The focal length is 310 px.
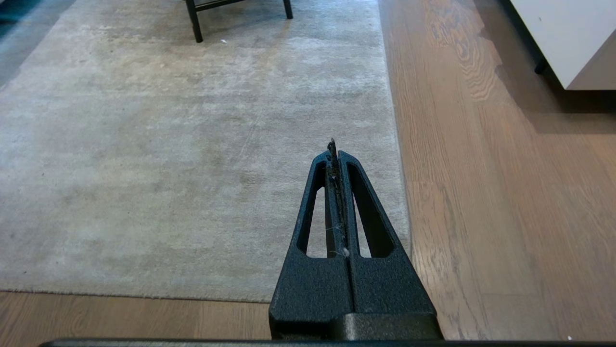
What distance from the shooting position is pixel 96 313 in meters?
0.718

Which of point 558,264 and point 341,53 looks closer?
point 558,264

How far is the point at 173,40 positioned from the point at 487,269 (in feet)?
4.496

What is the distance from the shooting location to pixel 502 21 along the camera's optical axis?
129.2 cm

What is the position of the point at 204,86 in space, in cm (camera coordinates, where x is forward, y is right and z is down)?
(111.3, -37.0, -33.1)

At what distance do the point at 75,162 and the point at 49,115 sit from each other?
0.890ft

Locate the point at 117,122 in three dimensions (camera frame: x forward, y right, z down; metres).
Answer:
(1.036, -0.636, -0.191)

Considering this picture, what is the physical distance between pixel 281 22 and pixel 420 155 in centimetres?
85.3

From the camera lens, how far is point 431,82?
3.575 feet

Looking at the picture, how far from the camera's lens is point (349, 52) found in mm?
1199

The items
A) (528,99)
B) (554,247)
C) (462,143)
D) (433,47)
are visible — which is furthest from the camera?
(433,47)

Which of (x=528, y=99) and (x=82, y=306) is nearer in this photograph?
(x=82, y=306)

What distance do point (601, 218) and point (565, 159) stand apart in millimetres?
189

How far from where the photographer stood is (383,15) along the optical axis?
1333 mm

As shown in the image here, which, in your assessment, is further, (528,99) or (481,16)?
(481,16)

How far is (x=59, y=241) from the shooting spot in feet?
2.660

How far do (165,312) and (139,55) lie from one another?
101.1cm

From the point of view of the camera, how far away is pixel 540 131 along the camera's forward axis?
3.127 feet

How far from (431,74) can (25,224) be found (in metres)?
1.337

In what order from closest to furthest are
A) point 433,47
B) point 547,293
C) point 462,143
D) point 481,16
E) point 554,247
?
1. point 547,293
2. point 554,247
3. point 462,143
4. point 433,47
5. point 481,16

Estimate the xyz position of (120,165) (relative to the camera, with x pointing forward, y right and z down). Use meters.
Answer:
(0.938, -0.567, -0.043)

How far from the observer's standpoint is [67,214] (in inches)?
33.59

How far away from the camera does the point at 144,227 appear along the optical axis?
2.702 ft
